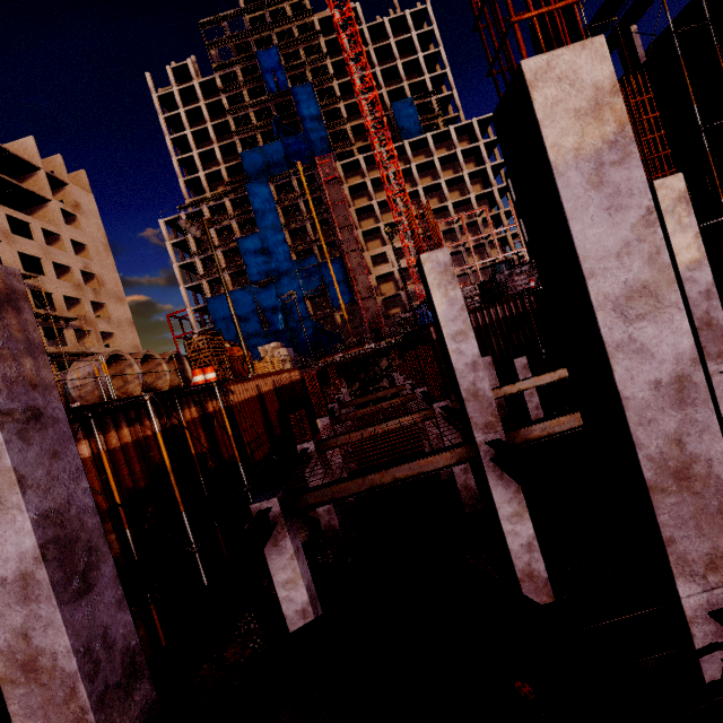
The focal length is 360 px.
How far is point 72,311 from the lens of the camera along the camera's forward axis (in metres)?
44.2

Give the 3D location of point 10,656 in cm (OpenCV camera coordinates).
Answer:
(-263, 221, 271)

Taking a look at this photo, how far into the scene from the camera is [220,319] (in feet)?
199

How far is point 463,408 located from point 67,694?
6.93m

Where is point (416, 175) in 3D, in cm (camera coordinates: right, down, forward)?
(929, -3150, 6128)

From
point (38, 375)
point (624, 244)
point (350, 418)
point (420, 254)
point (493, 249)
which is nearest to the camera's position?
point (624, 244)

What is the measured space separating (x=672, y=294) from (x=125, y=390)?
46.7 ft

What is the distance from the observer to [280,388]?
27.9 metres

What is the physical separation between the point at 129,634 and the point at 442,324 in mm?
6577

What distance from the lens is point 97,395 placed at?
11055 mm

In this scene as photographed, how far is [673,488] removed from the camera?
102 inches

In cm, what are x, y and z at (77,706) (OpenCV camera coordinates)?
(-213, 258, 271)

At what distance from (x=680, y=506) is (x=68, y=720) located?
4780 millimetres

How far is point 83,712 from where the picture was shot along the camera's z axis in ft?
8.88

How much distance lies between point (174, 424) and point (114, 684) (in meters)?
10.8

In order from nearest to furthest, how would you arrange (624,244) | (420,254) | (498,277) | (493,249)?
(624,244)
(420,254)
(498,277)
(493,249)

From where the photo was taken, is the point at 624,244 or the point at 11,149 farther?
the point at 11,149

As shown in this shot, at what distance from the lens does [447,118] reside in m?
65.3

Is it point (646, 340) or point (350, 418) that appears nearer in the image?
point (646, 340)

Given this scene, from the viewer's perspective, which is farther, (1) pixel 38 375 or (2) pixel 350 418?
(2) pixel 350 418

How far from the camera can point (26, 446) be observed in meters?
2.83

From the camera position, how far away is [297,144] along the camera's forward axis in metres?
63.8

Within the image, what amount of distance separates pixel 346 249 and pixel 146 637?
56096 mm
